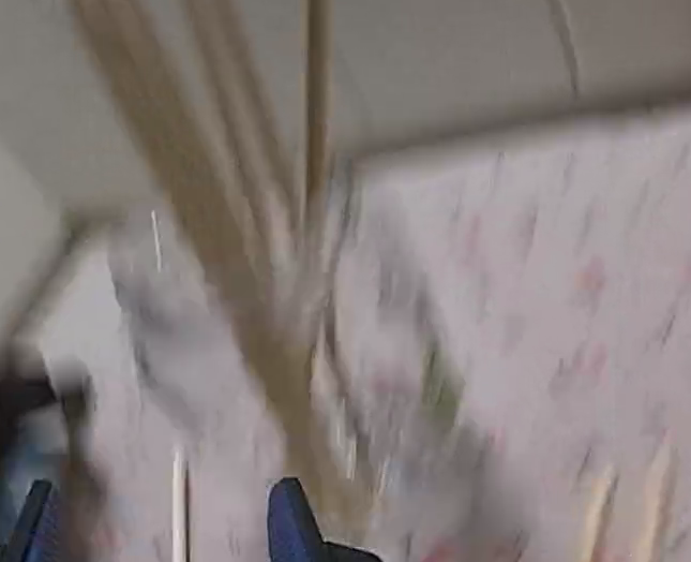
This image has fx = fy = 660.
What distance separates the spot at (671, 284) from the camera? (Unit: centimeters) 24.3cm
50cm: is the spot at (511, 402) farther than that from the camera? No
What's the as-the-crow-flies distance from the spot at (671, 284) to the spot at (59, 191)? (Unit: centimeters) 144.8cm
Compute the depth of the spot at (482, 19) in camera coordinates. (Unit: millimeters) 965mm
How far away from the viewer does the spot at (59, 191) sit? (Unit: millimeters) 1435mm
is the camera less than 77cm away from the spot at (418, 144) No
